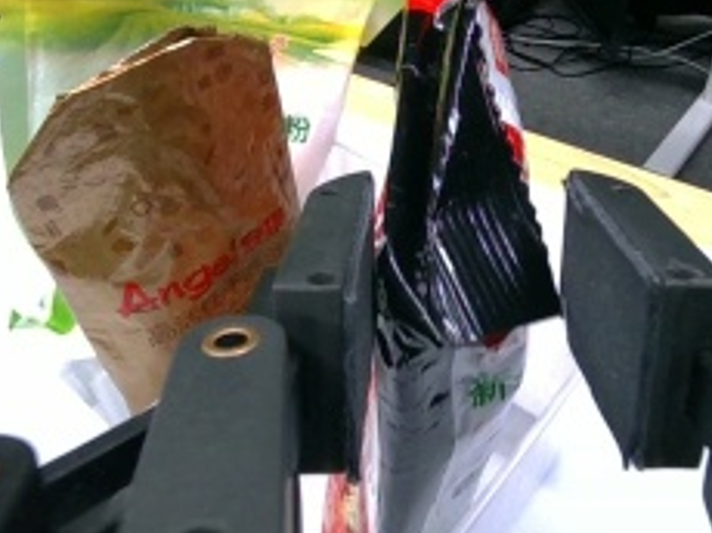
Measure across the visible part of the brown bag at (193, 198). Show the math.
Real size ≈ 8.4 cm
Endpoints: (56, 280), (285, 144)
Size in pixels = √((285 − 56)² + (280 − 144)²) = 266 px
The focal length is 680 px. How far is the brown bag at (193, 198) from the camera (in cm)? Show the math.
Distance from the camera = focal length × real size ÷ size in pixels = 680 × 8.4 ÷ 266 = 21.5 cm
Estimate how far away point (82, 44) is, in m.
0.236
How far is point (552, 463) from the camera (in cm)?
27.6
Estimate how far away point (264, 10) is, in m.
0.264
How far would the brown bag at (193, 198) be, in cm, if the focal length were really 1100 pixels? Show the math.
Distance from the camera = focal length × real size ÷ size in pixels = 1100 × 8.4 ÷ 266 = 34.7 cm
